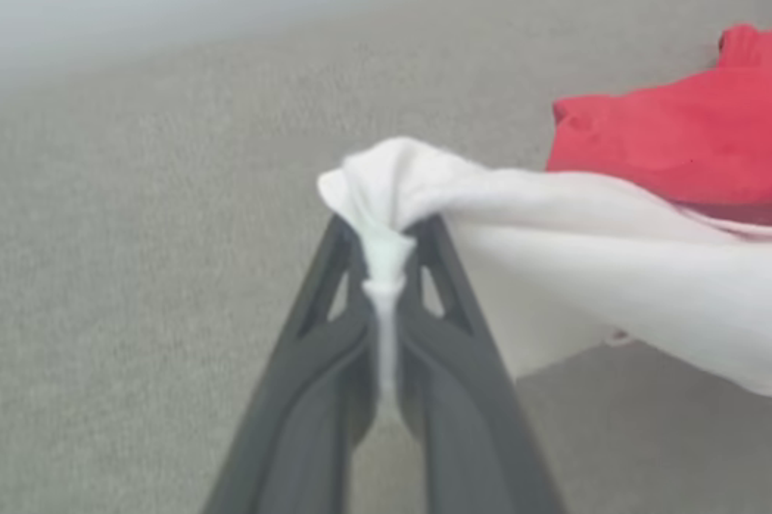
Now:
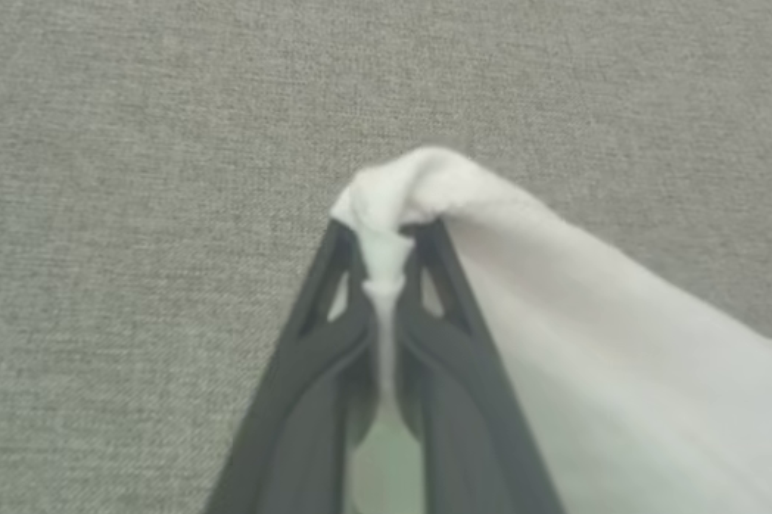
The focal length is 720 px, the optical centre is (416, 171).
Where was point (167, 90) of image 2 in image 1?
[127, 430]
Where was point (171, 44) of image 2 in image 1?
[119, 387]
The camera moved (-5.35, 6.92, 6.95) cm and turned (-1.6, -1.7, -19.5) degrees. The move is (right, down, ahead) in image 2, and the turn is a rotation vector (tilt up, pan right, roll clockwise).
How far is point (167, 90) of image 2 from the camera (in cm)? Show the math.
Match in image 1: (127, 430)
Lens distortion: small
Corrected for the turn = (127, 430) rotated by (1.6, 1.7, 19.5) degrees = (88, 300)
Shift in y = 300 - 90 = 210 px
Pixels from centre = 300 - 171 = 129 px
Depth = (focal length * move down - pixels from centre * move ahead) / shift = (720 * 6.92 - 129 * 6.95) / 210 = (4982.4 - 896.55) / 210 = 4085.85 / 210 = 19.5 cm
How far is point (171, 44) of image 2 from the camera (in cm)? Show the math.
Match in image 1: (119, 387)
Lens distortion: small
Corrected for the turn = (119, 387) rotated by (1.6, 1.7, 19.5) degrees = (95, 258)
Shift in y = 258 - 44 = 214 px
Pixels from centre = 258 - 171 = 87 px
Depth = (focal length * move down - pixels from centre * move ahead) / shift = (720 * 6.92 - 87 * 6.95) / 214 = (4982.4 - 604.65) / 214 = 4377.75 / 214 = 20.5 cm
